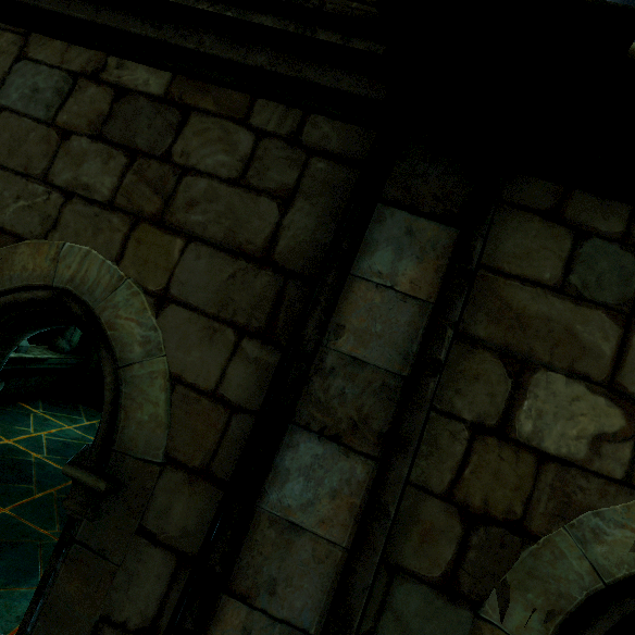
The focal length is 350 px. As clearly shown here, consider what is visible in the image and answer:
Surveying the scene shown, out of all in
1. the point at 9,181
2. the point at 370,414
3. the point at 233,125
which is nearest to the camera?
the point at 370,414

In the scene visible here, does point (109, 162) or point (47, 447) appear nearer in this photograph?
point (109, 162)

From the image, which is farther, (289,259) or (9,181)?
(9,181)

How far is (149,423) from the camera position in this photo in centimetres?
145

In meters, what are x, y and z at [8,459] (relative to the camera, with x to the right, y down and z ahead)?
(-4.22, 1.93, 4.89)

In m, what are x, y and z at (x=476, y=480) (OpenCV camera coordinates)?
(0.59, 0.60, 1.28)

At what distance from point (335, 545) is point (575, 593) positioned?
2.78ft

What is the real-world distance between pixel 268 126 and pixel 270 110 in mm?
84

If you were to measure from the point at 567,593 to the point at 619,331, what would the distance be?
3.10 feet

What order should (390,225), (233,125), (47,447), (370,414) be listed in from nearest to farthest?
(370,414), (390,225), (233,125), (47,447)

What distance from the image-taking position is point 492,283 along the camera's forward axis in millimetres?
1372

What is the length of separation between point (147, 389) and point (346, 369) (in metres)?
0.85

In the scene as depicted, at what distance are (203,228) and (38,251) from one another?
79 cm

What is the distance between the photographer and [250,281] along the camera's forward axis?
1.50 metres

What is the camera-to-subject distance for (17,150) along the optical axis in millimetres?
1727

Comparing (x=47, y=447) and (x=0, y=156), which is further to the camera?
(x=47, y=447)

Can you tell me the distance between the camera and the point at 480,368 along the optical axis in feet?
4.39

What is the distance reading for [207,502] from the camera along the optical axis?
1.40 metres

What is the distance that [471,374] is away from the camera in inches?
52.7

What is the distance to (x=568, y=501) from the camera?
124 cm

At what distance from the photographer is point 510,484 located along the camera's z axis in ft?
4.17

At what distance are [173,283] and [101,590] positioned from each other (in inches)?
48.6

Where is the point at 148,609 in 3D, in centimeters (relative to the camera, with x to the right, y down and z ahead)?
(-64, 111, 137)
